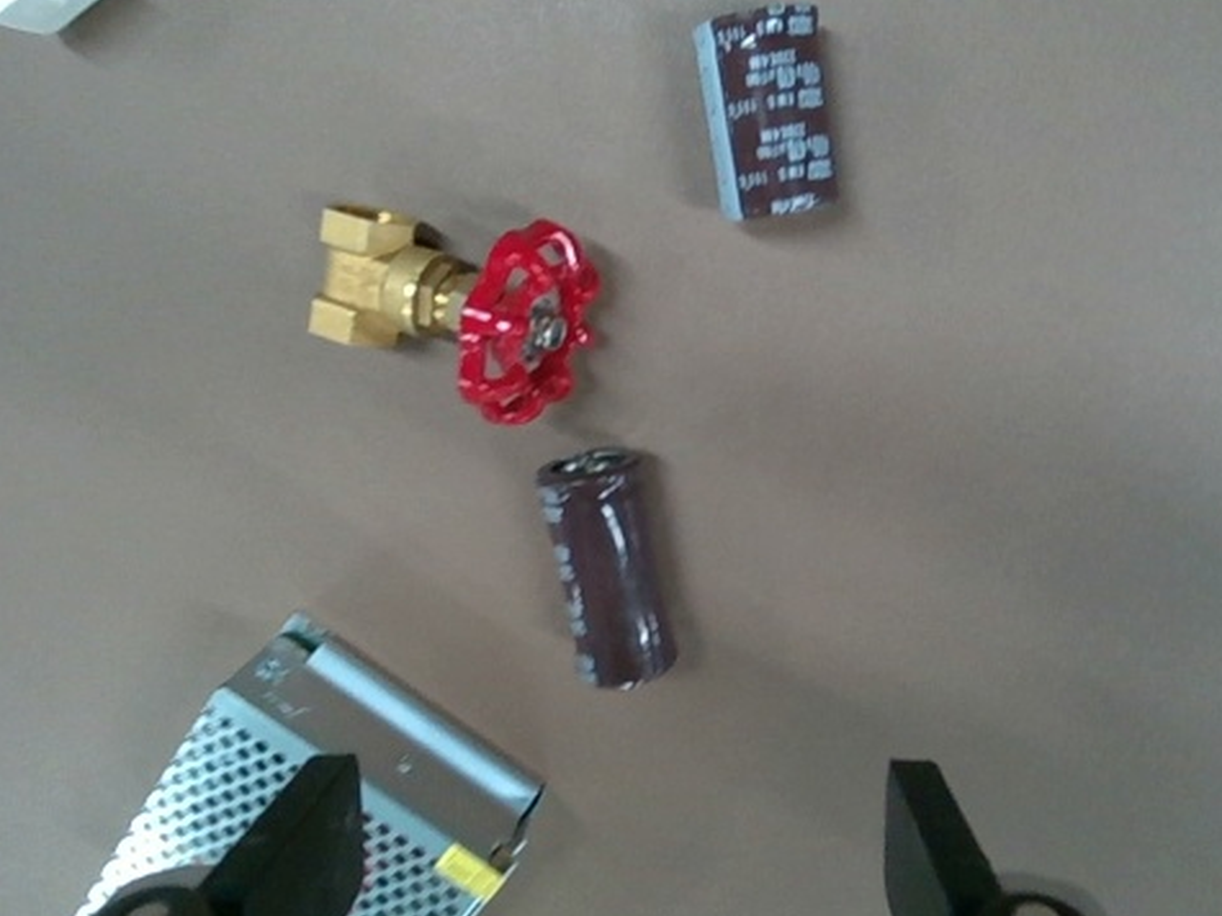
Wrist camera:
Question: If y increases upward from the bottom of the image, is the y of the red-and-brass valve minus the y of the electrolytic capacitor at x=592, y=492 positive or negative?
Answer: positive

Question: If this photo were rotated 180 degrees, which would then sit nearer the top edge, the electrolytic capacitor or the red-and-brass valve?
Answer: the electrolytic capacitor

